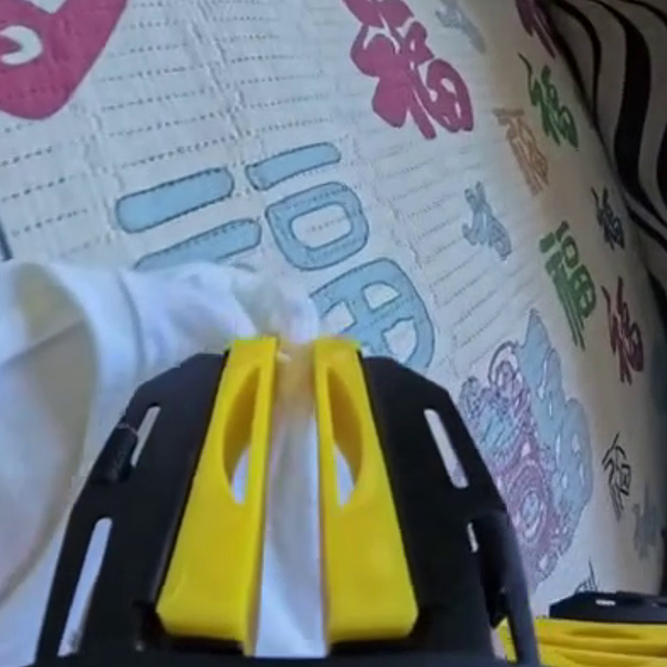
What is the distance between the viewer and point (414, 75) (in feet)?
0.956

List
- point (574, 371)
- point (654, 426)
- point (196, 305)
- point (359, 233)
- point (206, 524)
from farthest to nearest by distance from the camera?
point (654, 426)
point (574, 371)
point (359, 233)
point (196, 305)
point (206, 524)

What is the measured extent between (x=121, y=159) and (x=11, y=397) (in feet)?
0.321

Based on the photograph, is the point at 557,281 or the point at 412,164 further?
the point at 557,281

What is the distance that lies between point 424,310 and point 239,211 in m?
0.112

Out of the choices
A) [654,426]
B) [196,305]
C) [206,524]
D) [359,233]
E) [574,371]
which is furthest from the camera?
[654,426]

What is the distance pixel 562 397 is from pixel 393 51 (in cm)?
27.0

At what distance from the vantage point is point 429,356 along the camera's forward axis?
0.809 ft

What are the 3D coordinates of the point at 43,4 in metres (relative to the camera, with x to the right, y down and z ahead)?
(-0.121, -0.142, 0.150)

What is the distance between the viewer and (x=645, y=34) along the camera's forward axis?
43.0cm

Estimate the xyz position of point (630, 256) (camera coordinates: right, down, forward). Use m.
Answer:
(0.352, -0.090, 0.501)

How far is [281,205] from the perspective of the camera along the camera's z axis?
0.680 ft

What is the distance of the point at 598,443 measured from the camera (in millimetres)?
362

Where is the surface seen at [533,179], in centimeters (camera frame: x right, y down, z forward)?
(16.8, -12.7, 36.8)

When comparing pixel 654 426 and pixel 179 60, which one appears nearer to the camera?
pixel 179 60

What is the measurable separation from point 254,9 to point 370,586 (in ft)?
0.874

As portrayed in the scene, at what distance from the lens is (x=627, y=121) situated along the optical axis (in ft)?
1.572

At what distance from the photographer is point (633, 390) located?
435 mm

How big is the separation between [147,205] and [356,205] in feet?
0.350

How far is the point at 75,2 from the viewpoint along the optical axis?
15.9 cm

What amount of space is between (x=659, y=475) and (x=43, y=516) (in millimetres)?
568

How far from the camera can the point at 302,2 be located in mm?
243

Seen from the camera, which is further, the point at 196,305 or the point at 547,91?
the point at 547,91
